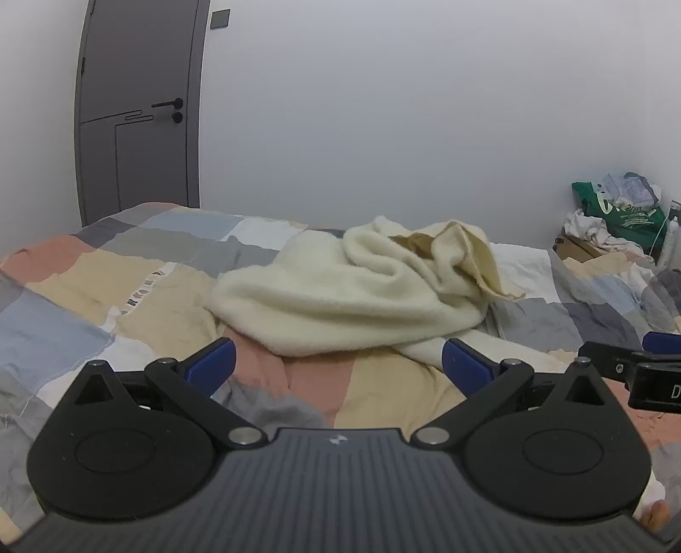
How far is the point at (136, 172) from where the picture was taken?
(A) 0.420 m (B) 0.222 m (C) 0.794 m (D) 1.501 m
(D) 1.501 m
What's the depth to the point at (98, 129)?
(A) 2.261 m (B) 1.431 m
(B) 1.431 m
Distance of the point at (348, 76) from the lens?
(A) 0.714 m (B) 0.450 m (C) 0.284 m (D) 1.133 m
(D) 1.133 m
Judge whether the point at (525, 195) lies more than 2 m away from the camera.
(A) Yes (B) No
(B) No
How far does the camera sit from the point at (349, 46)?
(A) 3.103 m (B) 2.180 m (C) 1.076 m (D) 1.532 m
(C) 1.076 m
How much is the distance from the point at (296, 277) to the point at (348, 76)?
(A) 0.604 m (B) 1.025 m
(B) 1.025 m
Any idea how far the point at (525, 195) is from the point at (136, 172)?
(A) 0.503 m (B) 0.254 m (C) 1.974 m (D) 0.996 m
(C) 1.974 m
How far does the point at (248, 201) sit from the point at (98, 129)?
(A) 2.167 m (B) 1.179 m
(B) 1.179 m
